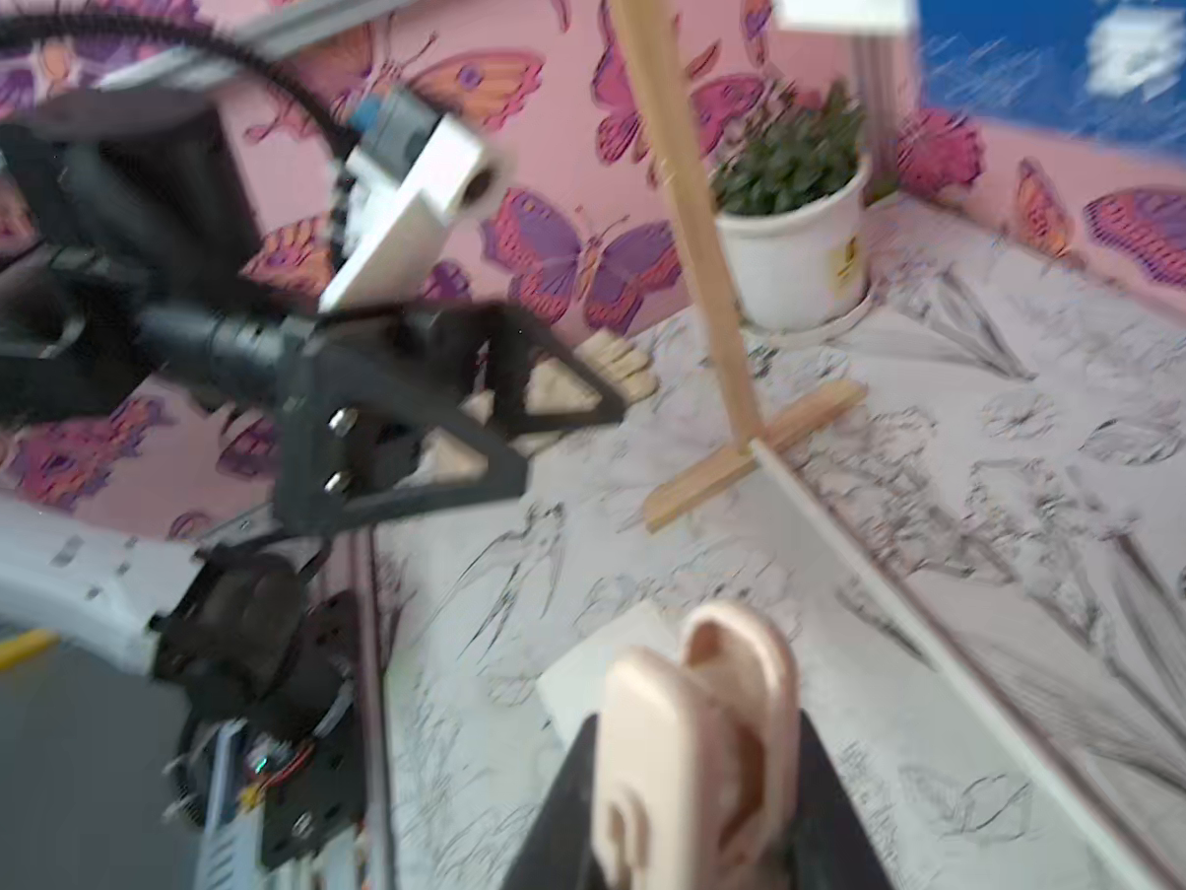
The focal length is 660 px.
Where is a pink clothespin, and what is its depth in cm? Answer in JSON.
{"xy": [665, 792], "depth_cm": 6.5}
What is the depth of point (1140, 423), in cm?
50.4
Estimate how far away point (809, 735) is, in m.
0.087
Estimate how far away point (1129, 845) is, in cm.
33.2
